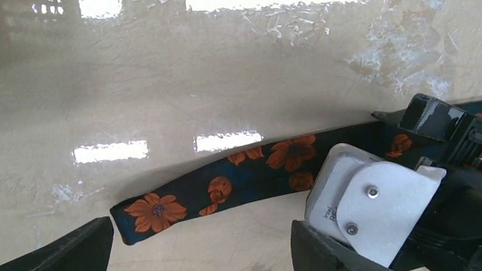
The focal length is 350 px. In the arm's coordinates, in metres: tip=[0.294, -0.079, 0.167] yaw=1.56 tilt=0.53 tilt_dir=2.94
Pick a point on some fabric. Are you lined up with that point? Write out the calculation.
Fabric: at (280, 168)
Going straight down, the gripper lands at: (187, 137)
Offset right in the picture: about 0.080 m
Offset up in the picture: about -0.028 m
Picture right, in the arm's axes = (cos(yaw), sin(yaw)) = (cos(1.56), sin(1.56)) = (0.011, 1.000)
Picture up, in the arm's axes = (-sin(yaw), cos(yaw)) = (-1.000, 0.011)
Move = offset right * picture right + offset up * picture up = 0.080 * (0.011, 1.000) + (-0.028) * (-1.000, 0.011) = (0.029, 0.080) m
Target = tip + move = (0.294, -0.079) + (0.029, 0.080) = (0.323, 0.001) m
Distance to move = sqrt(0.029^2 + 0.080^2) = 0.085 m
Lined up (within 0.02 m)? 0.085 >= 0.02, so no
